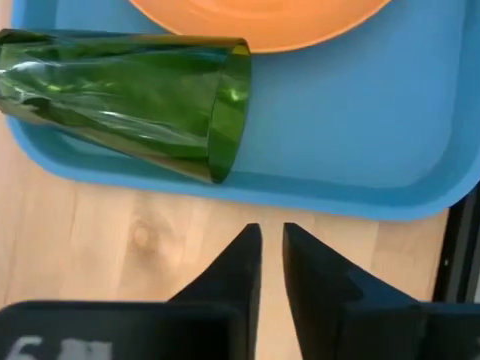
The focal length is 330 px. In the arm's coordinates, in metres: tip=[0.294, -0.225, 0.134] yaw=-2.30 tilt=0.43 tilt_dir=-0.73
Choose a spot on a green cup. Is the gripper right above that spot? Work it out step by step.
Green cup: at (116, 95)
Where the gripper would land: (250, 222)
Error right in the picture ≈ -0.083 m
Error up in the picture ≈ 0.078 m
Picture right, in the arm's axes = (cos(yaw), sin(yaw)) = (cos(-2.30), sin(-2.30)) = (-0.666, -0.746)
Picture up, in the arm's axes = (-sin(yaw), cos(yaw)) = (0.746, -0.666)
Move = error right * picture right + error up * picture up = -0.083 * (-0.666, -0.746) + 0.078 * (0.746, -0.666) = (0.113, 0.010) m
New position = tip + move = (0.294, -0.225) + (0.113, 0.010) = (0.407, -0.215) m
Length of the move = sqrt(0.113^2 + 0.010^2) = 0.113 m
Lined up (within 0.02 m)? 0.113 >= 0.02, so no
